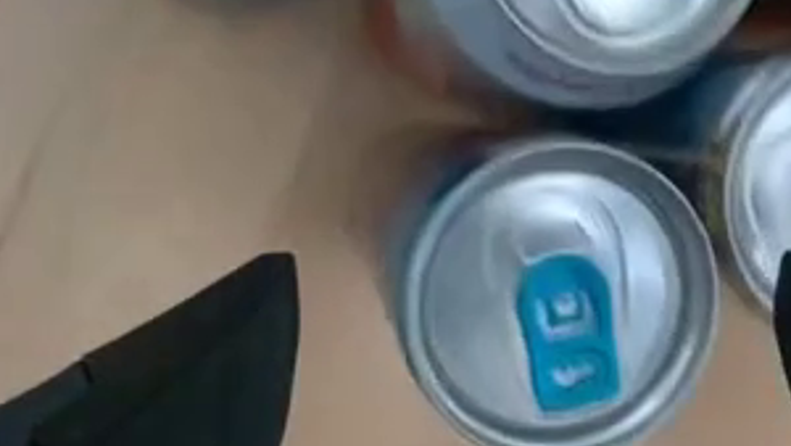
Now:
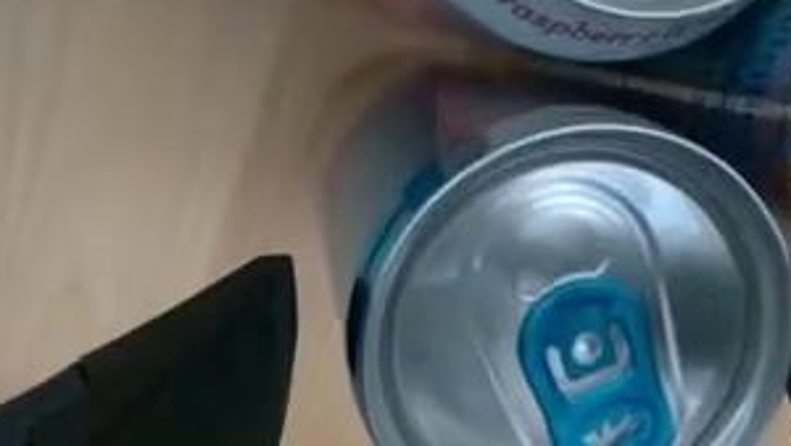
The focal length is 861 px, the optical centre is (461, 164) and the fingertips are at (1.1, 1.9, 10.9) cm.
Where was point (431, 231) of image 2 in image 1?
[457, 214]
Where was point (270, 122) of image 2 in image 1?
[306, 161]
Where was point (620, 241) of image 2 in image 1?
[589, 229]
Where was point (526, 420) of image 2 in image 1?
[515, 356]
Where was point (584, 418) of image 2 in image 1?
[556, 359]
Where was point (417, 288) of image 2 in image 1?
[445, 255]
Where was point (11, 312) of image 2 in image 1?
[74, 298]
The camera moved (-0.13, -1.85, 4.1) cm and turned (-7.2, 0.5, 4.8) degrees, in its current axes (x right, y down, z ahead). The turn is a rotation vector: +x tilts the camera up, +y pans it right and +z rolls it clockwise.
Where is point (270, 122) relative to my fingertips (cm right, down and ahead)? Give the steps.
In image 1: (306, 161)
Lens distortion: small
Without the rotation = (306, 161) rotated by (7.2, -0.5, -4.8) degrees = (293, 66)
Disparity in y = 66 - 122 = -56 px
Pixels from centre = 66 - 164 = -98 px
Depth = (focal length × move down - pixels from centre × move ahead) / disparity = (861 × (-1.85) - (-98) × 4.1) / (-56) = (-1592.85 - (-401.8)) / (-56) = -1191.05 / (-56) = 21.3 cm
Right of the camera = (x - centre x) × depth / focal length = (270 - 461) × 21.3 / 861 = -4.7 cm
Down from the camera = (y - centre y) × depth / focal length = (122 - 164) × 21.3 / 861 = -1.0 cm
Offset = (right, down, depth) - fingertips = (-4.7, -1.0, 21.3) - (1.1, 1.9, 10.9) = (-5.8, -2.9, 10.4) cm
Between the fingers? no
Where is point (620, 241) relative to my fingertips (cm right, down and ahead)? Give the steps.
In image 1: (589, 229)
Lens distortion: small
Without the rotation = (589, 229) rotated by (7.2, -0.5, -4.8) degrees = (582, 110)
Disparity in y = 110 - 241 = -131 px
Pixels from centre = 110 - 164 = -54 px
Depth = (focal length × move down - pixels from centre × move ahead) / disparity = (861 × (-1.85) - (-54) × 4.1) / (-131) = (-1592.85 - (-221.4)) / (-131) = -1371.45 / (-131) = 10.5 cm
Right of the camera = (x - centre x) × depth / focal length = (620 - 461) × 10.5 / 861 = 1.9 cm
Down from the camera = (y - centre y) × depth / focal length = (241 - 164) × 10.5 / 861 = 0.9 cm
Offset = (right, down, depth) - fingertips = (1.9, 0.9, 10.5) - (1.1, 1.9, 10.9) = (0.8, -1.0, -0.4) cm
Between the fingers? maybe
